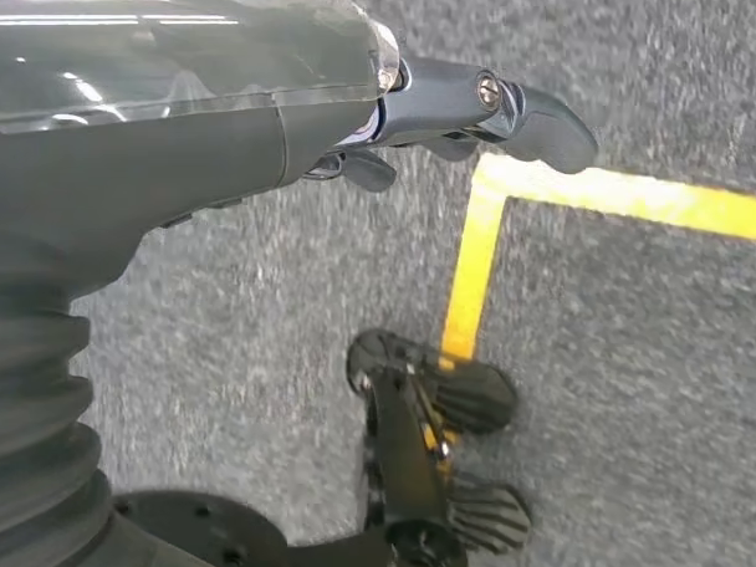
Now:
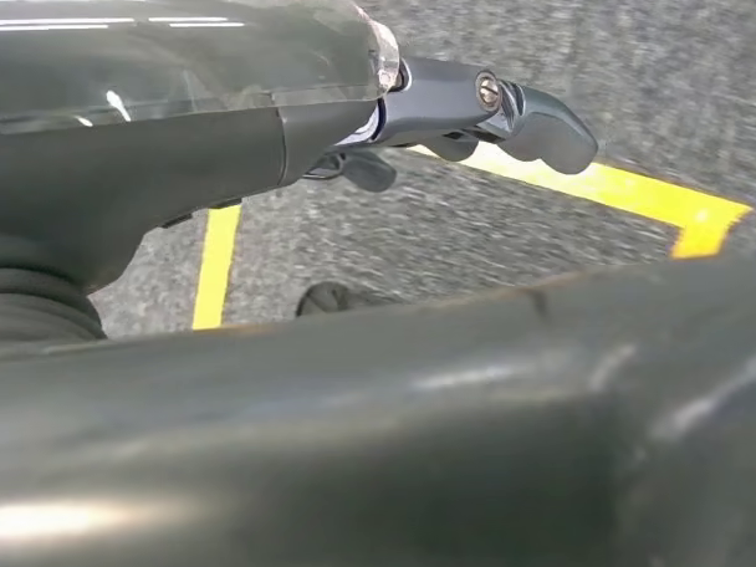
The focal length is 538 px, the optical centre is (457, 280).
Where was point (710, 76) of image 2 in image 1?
[696, 101]
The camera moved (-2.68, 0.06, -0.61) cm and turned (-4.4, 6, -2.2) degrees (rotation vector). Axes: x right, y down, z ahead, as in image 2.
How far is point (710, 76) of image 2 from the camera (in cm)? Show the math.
In image 1: (696, 101)
Lens distortion: small
With the camera's turn undone = (696, 101) rotated by (4.4, -6, 2.2) degrees = (644, 70)
Disparity in x = 644 - 710 = -66 px
Pixels from centre = 644 - 457 = 187 px
Depth = (focal length * move right - pixels from centre * move ahead) / disparity = (538 * (-2.68) - 187 * (-0.61)) / (-66) = (-1441.84 - (-114.07)) / (-66) = -1327.77 / (-66) = 20.1 cm
